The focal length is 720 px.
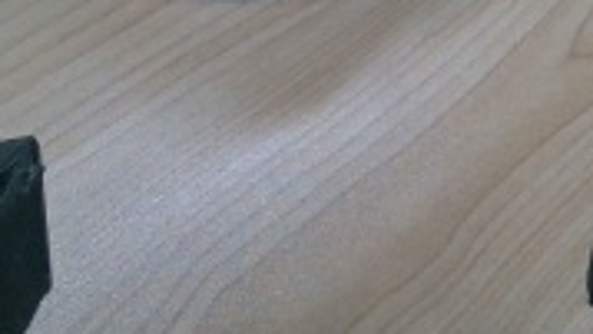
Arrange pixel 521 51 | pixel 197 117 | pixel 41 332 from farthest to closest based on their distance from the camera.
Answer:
pixel 521 51 → pixel 197 117 → pixel 41 332

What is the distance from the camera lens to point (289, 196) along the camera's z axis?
0.500ft

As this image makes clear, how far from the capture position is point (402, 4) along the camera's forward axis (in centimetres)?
18.4

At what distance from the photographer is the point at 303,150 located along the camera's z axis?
0.158 m

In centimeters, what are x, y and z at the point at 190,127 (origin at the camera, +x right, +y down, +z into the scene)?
(-2.4, -0.9, 15.8)

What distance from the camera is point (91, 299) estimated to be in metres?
0.136

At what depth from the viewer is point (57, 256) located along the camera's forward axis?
0.139 metres

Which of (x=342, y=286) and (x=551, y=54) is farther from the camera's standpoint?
(x=551, y=54)

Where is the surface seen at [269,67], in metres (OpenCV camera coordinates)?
(-0.006, -0.023, 0.169)

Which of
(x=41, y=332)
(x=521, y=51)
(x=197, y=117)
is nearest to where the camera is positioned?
(x=41, y=332)

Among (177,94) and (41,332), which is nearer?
(41,332)

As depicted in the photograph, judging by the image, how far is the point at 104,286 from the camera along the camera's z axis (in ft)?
0.450

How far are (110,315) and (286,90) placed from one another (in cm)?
6.4

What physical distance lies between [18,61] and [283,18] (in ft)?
0.210

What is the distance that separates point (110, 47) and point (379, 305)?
85 millimetres

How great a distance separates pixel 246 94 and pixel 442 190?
4.8 cm

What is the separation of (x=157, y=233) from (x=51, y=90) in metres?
0.043

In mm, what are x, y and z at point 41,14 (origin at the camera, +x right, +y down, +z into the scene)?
(-62, -37, 169)

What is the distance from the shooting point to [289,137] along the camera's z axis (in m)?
0.160

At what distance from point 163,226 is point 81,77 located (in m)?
0.042

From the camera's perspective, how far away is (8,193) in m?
0.082

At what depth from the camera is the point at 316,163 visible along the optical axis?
157 millimetres

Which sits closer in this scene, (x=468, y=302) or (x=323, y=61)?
(x=468, y=302)
